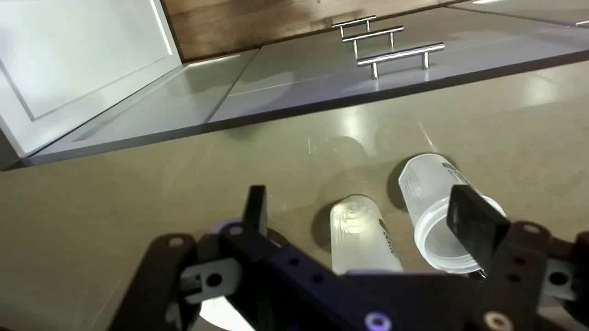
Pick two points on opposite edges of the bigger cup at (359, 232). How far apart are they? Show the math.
Physical span ≈ 7.2 cm
Edges: (330, 234), (388, 232)
Span in pixels = √((388 − 330)² + (234 − 232)²) = 58 px
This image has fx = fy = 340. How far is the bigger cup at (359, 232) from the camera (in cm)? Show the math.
Distance = focal length × physical span / span in pixels = 340 × 7.2 / 58 = 42.2 cm
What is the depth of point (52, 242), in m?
0.527
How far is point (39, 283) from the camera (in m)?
0.572
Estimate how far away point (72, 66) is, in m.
0.670
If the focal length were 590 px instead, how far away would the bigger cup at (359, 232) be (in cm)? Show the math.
Distance = focal length × physical span / span in pixels = 590 × 7.2 / 58 = 73.2 cm
